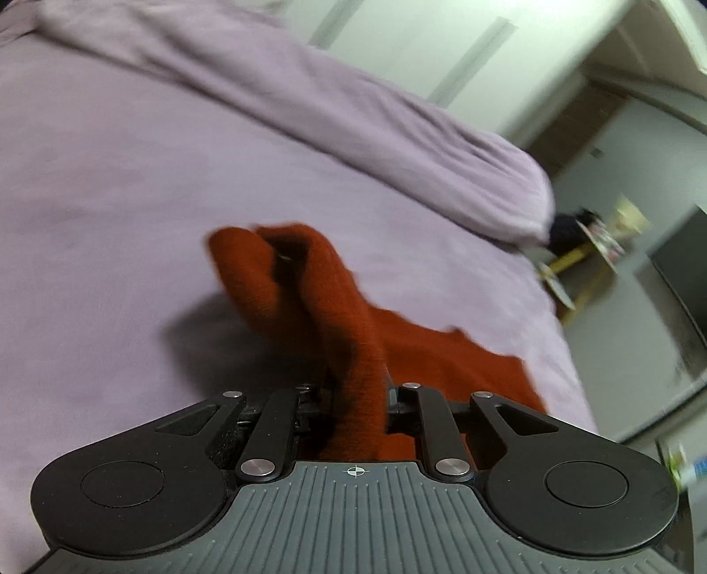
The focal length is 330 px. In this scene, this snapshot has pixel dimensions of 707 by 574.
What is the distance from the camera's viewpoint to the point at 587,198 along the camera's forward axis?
7.216 feet

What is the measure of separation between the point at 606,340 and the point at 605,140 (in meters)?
1.903

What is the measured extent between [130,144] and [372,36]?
178.4 centimetres

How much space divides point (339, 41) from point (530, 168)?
1.418 m

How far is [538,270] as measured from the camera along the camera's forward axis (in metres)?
2.027

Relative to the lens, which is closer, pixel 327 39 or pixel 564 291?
pixel 327 39

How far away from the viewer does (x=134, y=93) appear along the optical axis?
36.6cm

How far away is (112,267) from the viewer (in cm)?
21.2

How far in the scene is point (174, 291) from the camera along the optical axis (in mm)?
238

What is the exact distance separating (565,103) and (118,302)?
13.973 ft

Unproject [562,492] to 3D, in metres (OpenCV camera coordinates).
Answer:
(0.041, 0.039, 0.046)

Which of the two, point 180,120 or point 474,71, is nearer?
point 180,120

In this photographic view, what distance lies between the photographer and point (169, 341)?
211 millimetres

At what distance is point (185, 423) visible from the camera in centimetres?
7.6

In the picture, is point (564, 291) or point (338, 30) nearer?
point (338, 30)

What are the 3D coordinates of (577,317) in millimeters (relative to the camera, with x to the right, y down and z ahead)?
(1546, 175, 1921)

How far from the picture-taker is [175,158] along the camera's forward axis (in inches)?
13.18

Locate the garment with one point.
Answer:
(309, 287)
